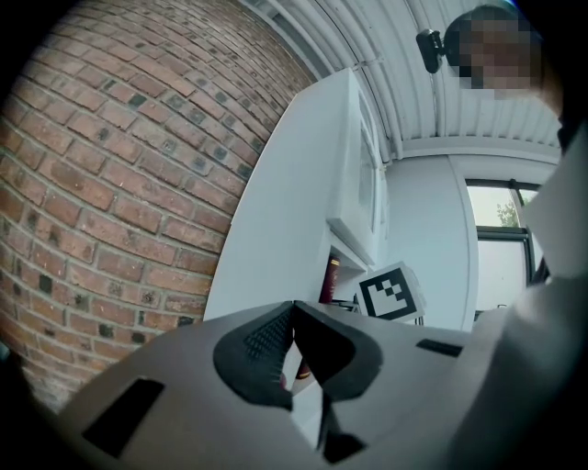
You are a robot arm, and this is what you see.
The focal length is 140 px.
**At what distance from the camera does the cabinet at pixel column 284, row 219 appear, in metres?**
approx. 0.196 m

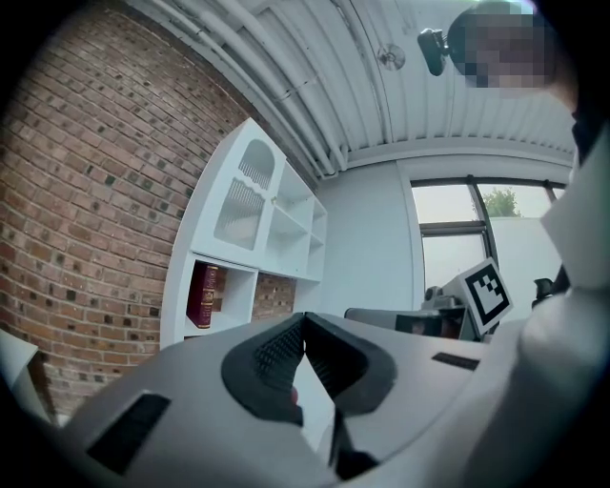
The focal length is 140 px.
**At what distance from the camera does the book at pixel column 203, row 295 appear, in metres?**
approx. 0.400 m

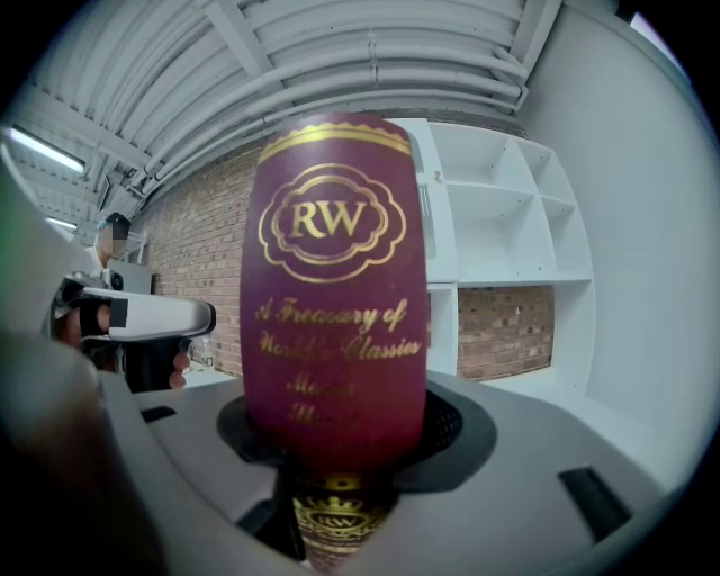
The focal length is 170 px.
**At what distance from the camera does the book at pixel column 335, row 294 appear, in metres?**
approx. 0.052 m

